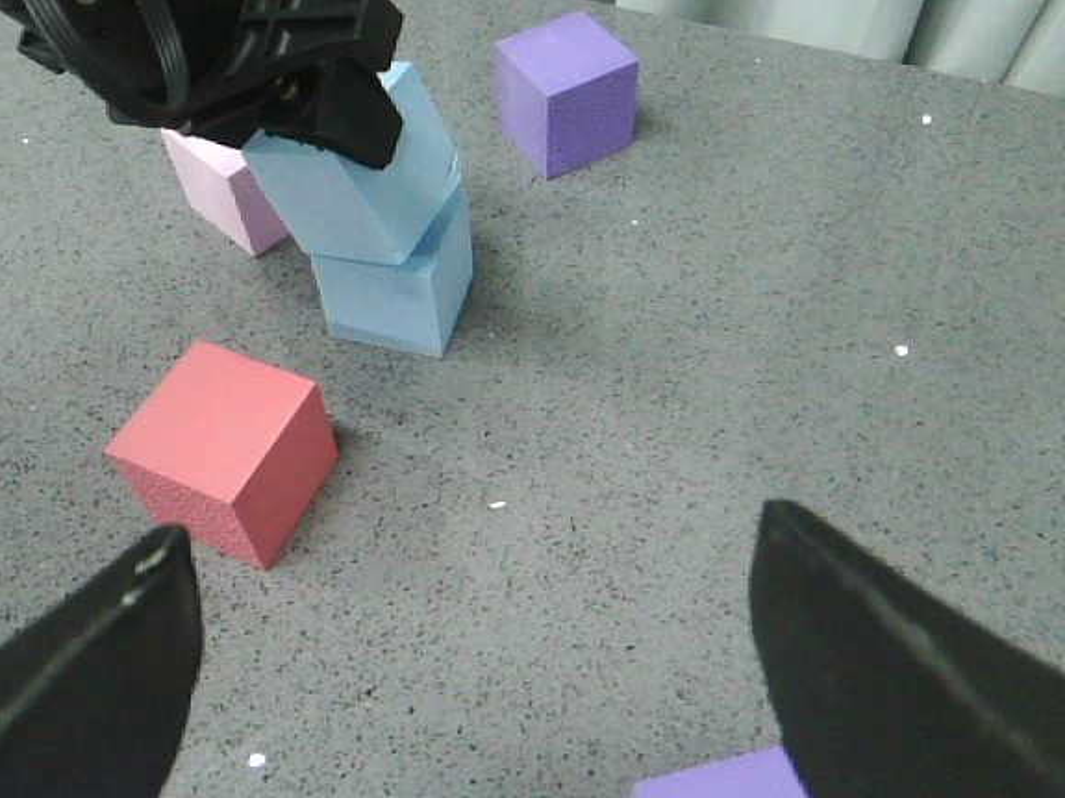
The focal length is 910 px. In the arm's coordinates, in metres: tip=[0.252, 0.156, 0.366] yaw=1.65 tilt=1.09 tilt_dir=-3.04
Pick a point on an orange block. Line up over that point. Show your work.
Orange block: at (226, 454)
Spot straight below the gripper: below the image
Offset right in the image ≈ -0.110 m
Offset up in the image ≈ 0.148 m
Image right, in the arm's axes = (cos(yaw), sin(yaw)) = (cos(1.65), sin(1.65)) = (-0.079, 0.997)
Image up, in the arm's axes = (-sin(yaw), cos(yaw)) = (-0.997, -0.079)
Move = offset right × image right + offset up × image up = -0.110 × (-0.079, 0.997) + 0.148 × (-0.997, -0.079) = (-0.139, -0.121) m
New position = tip + move = (0.252, 0.156) + (-0.139, -0.121) = (0.113, 0.035) m
Length of the move = √((-0.139)² + (-0.121)²) = 0.184 m
Lined up before moving (within 0.02 m)? 0.184 ≥ 0.02, so no
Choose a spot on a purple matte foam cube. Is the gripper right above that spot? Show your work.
Purple matte foam cube: at (565, 71)
Spot straight below the gripper: below the image
Offset right in the image ≈ 0.041 m
Offset up in the image ≈ 0.385 m
Image right, in the arm's axes = (cos(yaw), sin(yaw)) = (cos(1.65), sin(1.65)) = (-0.079, 0.997)
Image up, in the arm's axes = (-sin(yaw), cos(yaw)) = (-0.997, -0.079)
Move = offset right × image right + offset up × image up = 0.041 × (-0.079, 0.997) + 0.385 × (-0.997, -0.079) = (-0.387, 0.010) m
New position = tip + move = (0.252, 0.156) + (-0.387, 0.010) = (-0.135, 0.166) m
Length of the move = √((-0.387)² + 0.010²) = 0.387 m
Lined up (within 0.02 m)? 0.387 ≥ 0.02, so no
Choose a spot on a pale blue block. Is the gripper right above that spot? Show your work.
Pale blue block: at (347, 210)
Spot straight below the gripper: below the image
Offset right in the image ≈ -0.059 m
Offset up in the image ≈ 0.223 m
Image right, in the arm's axes = (cos(yaw), sin(yaw)) = (cos(1.65), sin(1.65)) = (-0.079, 0.997)
Image up, in the arm's axes = (-sin(yaw), cos(yaw)) = (-0.997, -0.079)
Move = offset right × image right + offset up × image up = -0.059 × (-0.079, 0.997) + 0.223 × (-0.997, -0.079) = (-0.218, -0.076) m
New position = tip + move = (0.252, 0.156) + (-0.218, -0.076) = (0.034, 0.080) m
Length of the move = √((-0.218)² + (-0.076)²) = 0.231 m
Lined up (within 0.02 m)? 0.231 ≥ 0.02, so no
